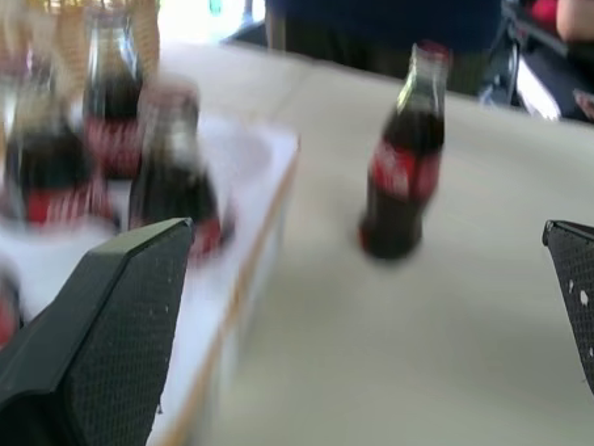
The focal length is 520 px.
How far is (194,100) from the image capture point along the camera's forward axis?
0.25 m

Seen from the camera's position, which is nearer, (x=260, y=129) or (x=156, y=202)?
(x=156, y=202)

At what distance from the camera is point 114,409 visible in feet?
0.23

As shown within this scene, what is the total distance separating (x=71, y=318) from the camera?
0.217 feet

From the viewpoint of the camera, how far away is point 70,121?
276 millimetres

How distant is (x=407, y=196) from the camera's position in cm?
36.9

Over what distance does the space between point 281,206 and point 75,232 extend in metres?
0.12

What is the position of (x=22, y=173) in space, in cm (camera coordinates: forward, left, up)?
(26.6, 13.8, 2.5)

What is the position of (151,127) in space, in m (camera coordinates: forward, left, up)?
(0.247, 0.069, 0.045)

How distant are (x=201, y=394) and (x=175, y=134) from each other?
0.12 metres

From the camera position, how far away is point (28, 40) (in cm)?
49.9

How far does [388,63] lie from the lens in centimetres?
84.4

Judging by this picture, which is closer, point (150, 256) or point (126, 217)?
point (150, 256)

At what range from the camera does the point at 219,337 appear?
0.25 metres

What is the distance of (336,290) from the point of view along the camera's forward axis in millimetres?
398

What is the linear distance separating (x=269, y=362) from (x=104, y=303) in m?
0.28

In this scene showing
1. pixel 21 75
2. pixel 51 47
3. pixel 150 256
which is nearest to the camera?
pixel 150 256

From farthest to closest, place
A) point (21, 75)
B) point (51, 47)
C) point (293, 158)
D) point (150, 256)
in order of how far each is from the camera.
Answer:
point (51, 47) > point (293, 158) > point (21, 75) > point (150, 256)

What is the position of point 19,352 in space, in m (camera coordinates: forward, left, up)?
(0.063, 0.033, -0.015)

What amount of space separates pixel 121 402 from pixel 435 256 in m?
0.39

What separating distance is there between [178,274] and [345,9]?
808 millimetres

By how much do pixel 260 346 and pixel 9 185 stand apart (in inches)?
7.01

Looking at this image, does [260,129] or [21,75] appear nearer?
[21,75]
